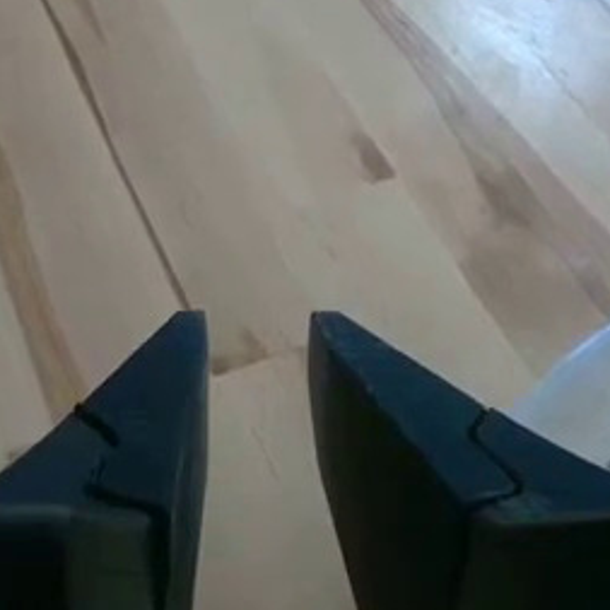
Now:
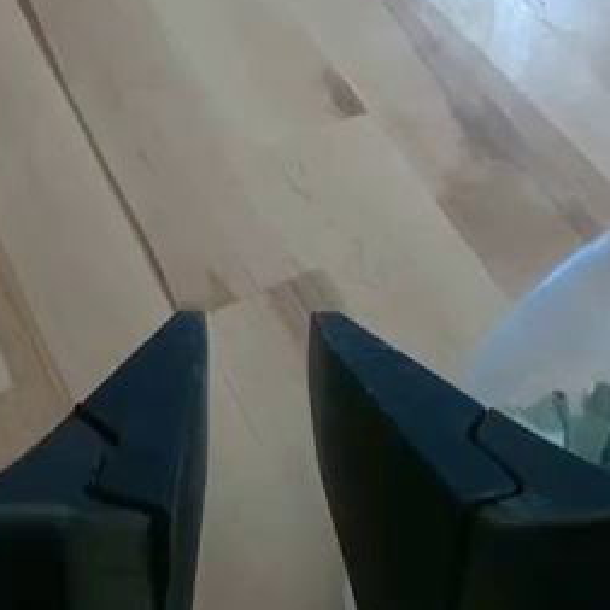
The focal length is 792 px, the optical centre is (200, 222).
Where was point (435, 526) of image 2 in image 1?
on the gripper
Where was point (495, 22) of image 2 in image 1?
[519, 90]
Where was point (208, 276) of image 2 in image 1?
[242, 332]
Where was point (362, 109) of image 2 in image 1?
[391, 173]
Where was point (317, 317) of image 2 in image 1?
on the gripper
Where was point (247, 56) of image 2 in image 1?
[282, 116]
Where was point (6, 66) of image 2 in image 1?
[53, 117]
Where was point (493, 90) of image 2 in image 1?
[516, 158]
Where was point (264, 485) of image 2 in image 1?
[290, 540]
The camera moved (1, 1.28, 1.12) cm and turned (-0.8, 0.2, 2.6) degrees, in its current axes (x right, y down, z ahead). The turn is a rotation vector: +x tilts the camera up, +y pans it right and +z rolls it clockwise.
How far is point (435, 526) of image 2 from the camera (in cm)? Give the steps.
Match in image 1: it moves with the camera, so can't triangulate
Estimated depth ≈ 6.9 cm
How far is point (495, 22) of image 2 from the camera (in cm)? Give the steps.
Match in image 1: (519, 90)
Lens distortion: small
Without the rotation = (519, 90) rotated by (0.8, -0.2, -2.6) degrees = (510, 64)
Disparity in y = 64 − 22 = 42 px
Pixels from centre = 64 − 222 = -158 px
Depth = (focal length × move down − pixels from centre × move ahead) ÷ disparity = (792 × 1.28 − (-158) × 1.12) ÷ 42 = (1013.76 − (-176.96)) ÷ 42 = 1190.72 ÷ 42 = 28.4 cm
